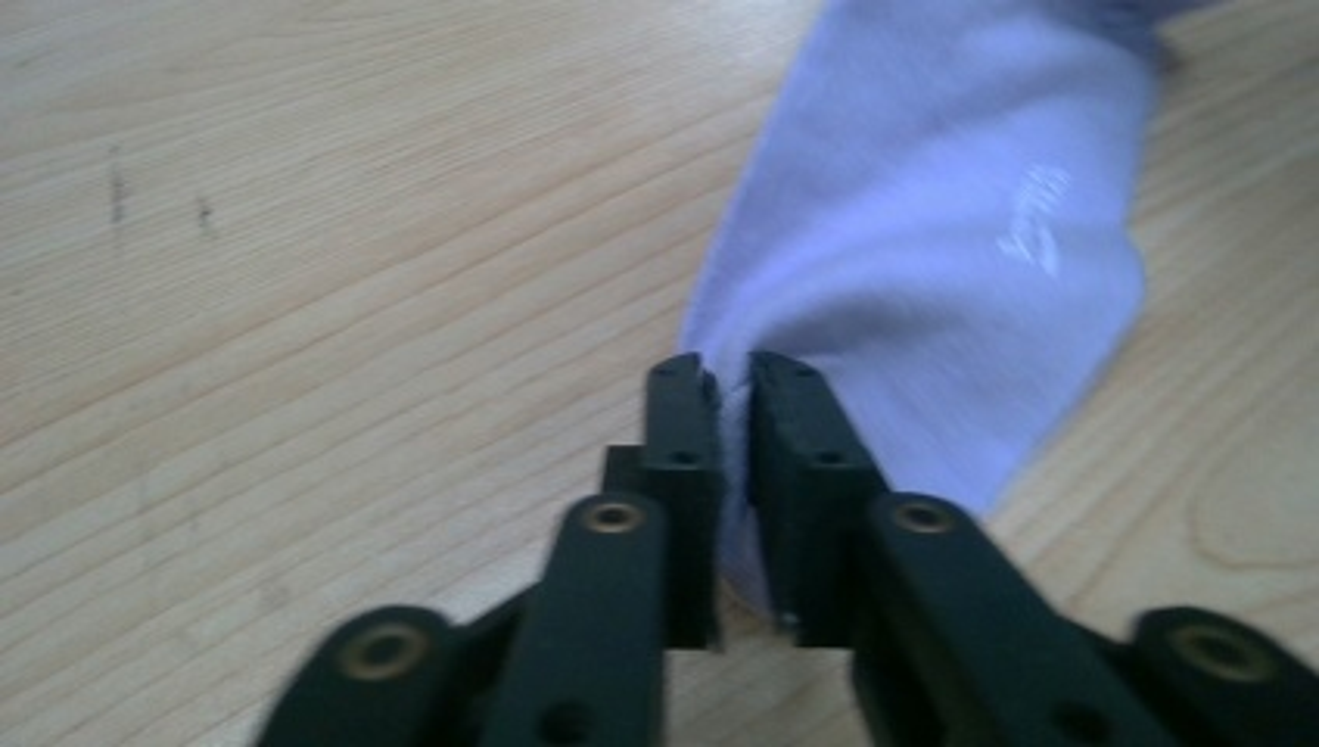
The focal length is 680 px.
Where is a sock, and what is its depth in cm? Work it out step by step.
Position in the image: (922, 263)
Edge pixels: (707, 259), (1124, 329)
Apparent size = √((1124 - 707)² + (329 - 259)²) = 423 px
True size ≈ 7.8 cm
Distance from the camera = focal length · true size / apparent size = 680 · 7.8 / 423 = 12.5 cm
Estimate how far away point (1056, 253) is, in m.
0.123
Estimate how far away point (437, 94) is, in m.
0.180
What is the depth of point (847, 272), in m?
0.120
